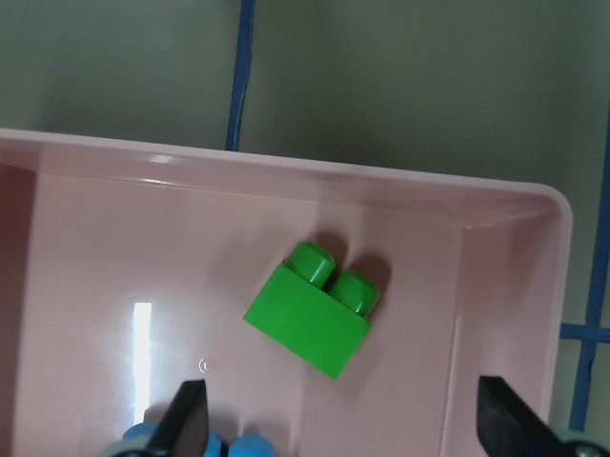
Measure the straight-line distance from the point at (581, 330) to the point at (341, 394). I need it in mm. Around 158 millimeters
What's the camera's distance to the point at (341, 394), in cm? Around 28.3 centimeters
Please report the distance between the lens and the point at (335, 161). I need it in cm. Around 28.3 centimeters
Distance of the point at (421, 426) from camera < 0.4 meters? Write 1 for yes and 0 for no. 1
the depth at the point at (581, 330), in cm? Around 28.1 centimeters
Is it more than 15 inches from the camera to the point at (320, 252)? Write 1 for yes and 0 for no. 0
